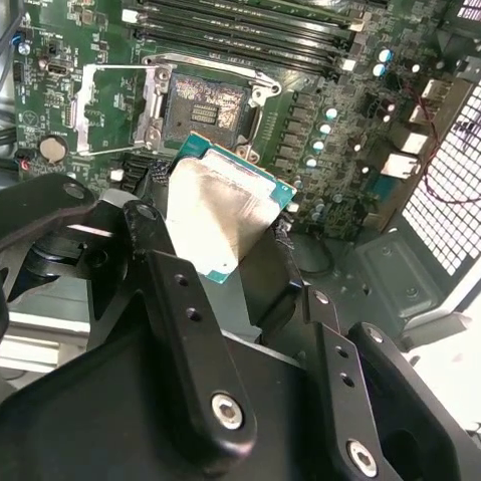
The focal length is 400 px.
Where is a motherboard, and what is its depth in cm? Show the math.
Location: (295, 84)
Opposite edges: (17, 118), (425, 118)
Size in the image = 425 - 17 = 408 px
True size ≈ 30.5 cm
Distance = focal length * true size / size in the image = 400 * 30.5 / 408 = 29.9 cm
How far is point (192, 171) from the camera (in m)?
0.14
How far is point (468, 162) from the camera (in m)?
0.25
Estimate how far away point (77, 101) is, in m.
0.29
